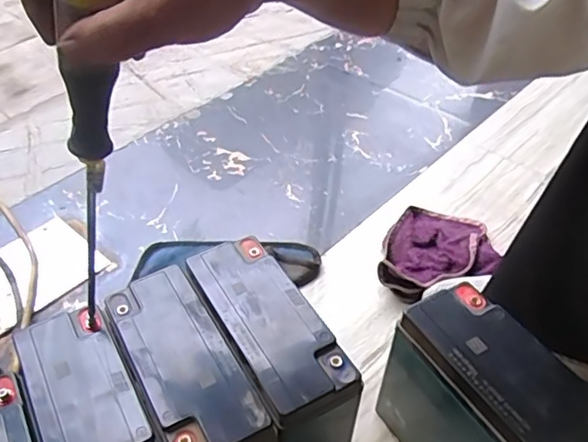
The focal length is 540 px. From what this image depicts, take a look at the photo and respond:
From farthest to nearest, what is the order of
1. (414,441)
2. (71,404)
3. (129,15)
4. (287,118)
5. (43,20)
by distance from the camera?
(287,118), (414,441), (71,404), (43,20), (129,15)

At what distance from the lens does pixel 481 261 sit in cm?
66.1

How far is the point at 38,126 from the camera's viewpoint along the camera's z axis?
3.682ft

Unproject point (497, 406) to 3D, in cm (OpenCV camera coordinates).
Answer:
(14.2, 13.0, 37.7)

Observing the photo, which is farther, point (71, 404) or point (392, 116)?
point (392, 116)

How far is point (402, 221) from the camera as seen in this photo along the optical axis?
2.382 ft

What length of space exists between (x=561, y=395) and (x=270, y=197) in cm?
50.1

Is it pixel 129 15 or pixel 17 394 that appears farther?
pixel 17 394

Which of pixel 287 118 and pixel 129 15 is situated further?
pixel 287 118

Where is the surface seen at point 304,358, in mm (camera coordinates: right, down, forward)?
(8, 105, 404)

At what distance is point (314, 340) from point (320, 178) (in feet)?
1.470

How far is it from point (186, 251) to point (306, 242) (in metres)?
0.161

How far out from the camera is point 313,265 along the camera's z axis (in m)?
0.683

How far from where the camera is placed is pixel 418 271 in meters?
0.659

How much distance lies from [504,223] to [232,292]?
0.465 m

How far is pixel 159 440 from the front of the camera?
14.07 inches

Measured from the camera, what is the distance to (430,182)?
0.826 meters

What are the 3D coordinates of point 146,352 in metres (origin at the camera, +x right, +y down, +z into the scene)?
(-0.115, 0.102, 0.405)

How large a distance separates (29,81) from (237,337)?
1.280m

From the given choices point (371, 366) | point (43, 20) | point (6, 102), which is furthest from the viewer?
point (6, 102)

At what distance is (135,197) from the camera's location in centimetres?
79.3

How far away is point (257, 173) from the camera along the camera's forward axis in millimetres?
842
